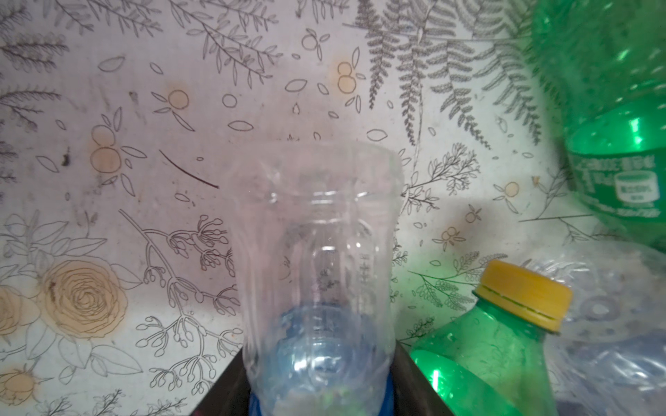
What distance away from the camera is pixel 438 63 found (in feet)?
0.384

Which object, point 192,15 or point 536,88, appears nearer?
point 192,15

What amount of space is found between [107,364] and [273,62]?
0.541 feet

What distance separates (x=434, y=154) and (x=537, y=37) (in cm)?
6.7

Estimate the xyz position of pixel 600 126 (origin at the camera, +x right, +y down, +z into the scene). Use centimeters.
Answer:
(11.7, -3.7, 9.8)

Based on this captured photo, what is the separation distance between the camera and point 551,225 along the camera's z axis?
0.449ft

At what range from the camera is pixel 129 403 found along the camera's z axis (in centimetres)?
12.5

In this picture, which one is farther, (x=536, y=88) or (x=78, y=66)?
(x=536, y=88)

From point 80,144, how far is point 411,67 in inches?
6.22

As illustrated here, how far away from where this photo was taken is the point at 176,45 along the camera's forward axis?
0.103 metres

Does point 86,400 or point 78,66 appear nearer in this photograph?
point 78,66

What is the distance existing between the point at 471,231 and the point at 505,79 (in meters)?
0.076

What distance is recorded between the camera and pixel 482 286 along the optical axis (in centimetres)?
10.9

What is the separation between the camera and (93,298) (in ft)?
0.377

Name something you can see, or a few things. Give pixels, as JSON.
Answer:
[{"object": "thin clear bottle", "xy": [316, 252]}]

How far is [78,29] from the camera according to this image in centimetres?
9.9

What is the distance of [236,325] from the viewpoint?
0.125m

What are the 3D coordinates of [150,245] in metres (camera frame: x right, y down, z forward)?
(-0.085, 0.012, 0.114)
